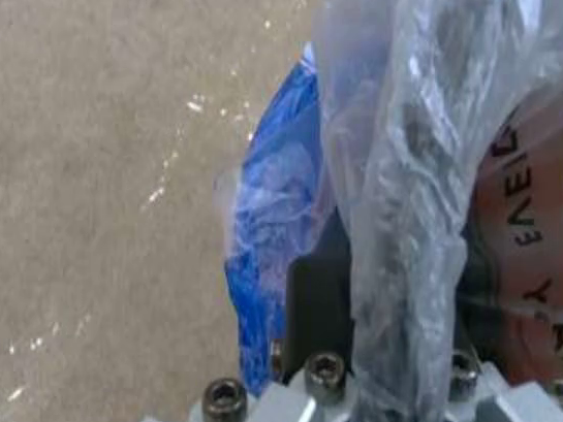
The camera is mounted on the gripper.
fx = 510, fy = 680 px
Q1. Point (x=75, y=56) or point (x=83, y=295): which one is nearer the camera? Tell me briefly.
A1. That would be point (x=83, y=295).

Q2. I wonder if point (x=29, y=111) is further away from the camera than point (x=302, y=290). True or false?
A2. true

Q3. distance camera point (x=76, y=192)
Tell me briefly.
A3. I'd estimate 42.2 centimetres.

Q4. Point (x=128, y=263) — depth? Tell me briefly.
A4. Around 41.2 centimetres.

